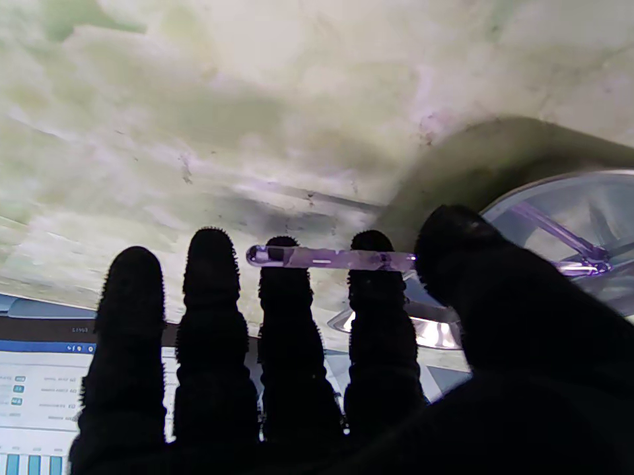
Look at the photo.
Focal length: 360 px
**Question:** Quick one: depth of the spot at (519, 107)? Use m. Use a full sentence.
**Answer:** Seen from the camera, the spot at (519, 107) lies at a depth of 0.103 m.

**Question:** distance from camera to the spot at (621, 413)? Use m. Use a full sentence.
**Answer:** The spot at (621, 413) has a depth from the camera of 0.048 m.

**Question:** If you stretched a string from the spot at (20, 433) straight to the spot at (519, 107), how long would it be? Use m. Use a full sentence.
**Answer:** From the spot at (20, 433) to the spot at (519, 107) it is 0.575 m.

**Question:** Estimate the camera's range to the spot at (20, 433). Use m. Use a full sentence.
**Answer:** In camera coordinates, the spot at (20, 433) has a depth of 0.403 m.

